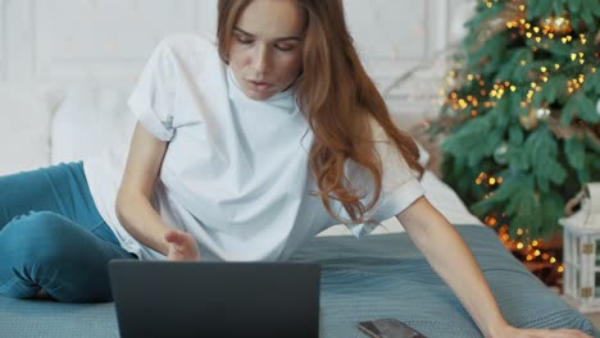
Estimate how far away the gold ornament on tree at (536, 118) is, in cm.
320.3
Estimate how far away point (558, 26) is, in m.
3.170
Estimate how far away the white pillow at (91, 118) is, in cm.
306.2
